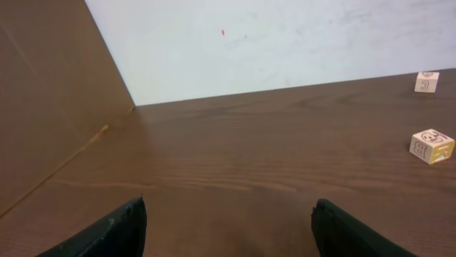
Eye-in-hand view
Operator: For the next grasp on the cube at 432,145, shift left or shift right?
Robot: right
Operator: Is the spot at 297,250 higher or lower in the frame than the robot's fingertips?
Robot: lower
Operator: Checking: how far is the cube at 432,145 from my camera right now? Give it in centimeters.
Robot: ~28.0 cm
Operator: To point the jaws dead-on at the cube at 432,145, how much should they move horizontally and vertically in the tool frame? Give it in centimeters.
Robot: right 24.8 cm; down 6.9 cm
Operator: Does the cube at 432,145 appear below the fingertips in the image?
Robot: no
